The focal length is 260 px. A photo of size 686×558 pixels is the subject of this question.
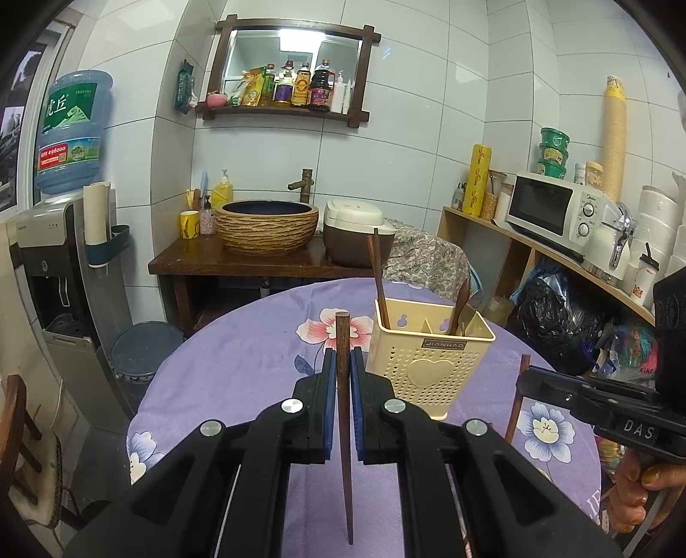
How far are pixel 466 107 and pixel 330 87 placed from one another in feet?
2.530

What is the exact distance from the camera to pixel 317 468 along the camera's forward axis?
24.9cm

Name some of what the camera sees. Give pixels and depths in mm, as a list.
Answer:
- cream utensil holder (428, 365): 279 mm

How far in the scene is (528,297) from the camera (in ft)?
2.382

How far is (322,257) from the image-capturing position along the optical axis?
88.2 cm

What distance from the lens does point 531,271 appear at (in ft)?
2.560

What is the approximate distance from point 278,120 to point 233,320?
37.01 inches

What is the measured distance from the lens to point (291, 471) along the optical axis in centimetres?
23.9

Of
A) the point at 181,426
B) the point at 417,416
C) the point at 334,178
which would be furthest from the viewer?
the point at 334,178

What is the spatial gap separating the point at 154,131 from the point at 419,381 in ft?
3.127

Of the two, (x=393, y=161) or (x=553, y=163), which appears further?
(x=393, y=161)

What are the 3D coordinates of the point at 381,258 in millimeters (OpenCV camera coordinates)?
(126, -98, 859)

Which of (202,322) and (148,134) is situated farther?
(202,322)

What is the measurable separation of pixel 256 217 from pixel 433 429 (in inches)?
30.36

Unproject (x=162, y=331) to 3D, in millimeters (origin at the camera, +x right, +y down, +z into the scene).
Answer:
(-649, 153, 771)

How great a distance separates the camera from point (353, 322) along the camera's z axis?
539 millimetres

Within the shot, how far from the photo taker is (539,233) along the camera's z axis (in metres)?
0.805

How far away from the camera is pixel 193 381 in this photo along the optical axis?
32.9 cm
